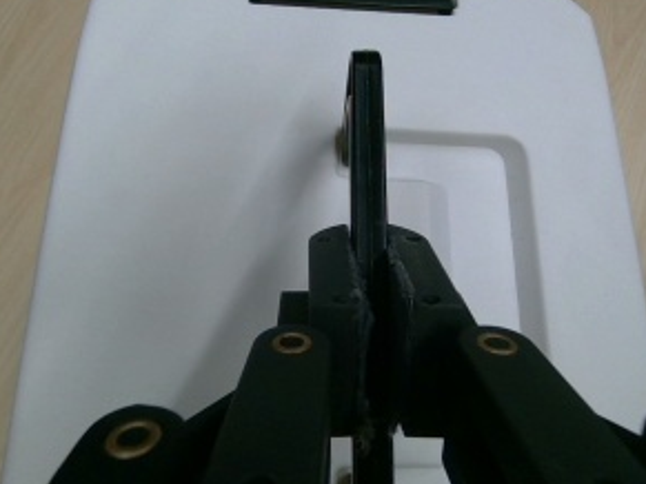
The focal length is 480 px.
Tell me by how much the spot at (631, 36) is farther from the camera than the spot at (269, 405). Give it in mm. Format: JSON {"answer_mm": 306}
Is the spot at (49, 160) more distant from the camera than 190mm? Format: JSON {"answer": true}
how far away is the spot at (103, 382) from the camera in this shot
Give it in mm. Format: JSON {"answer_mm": 108}
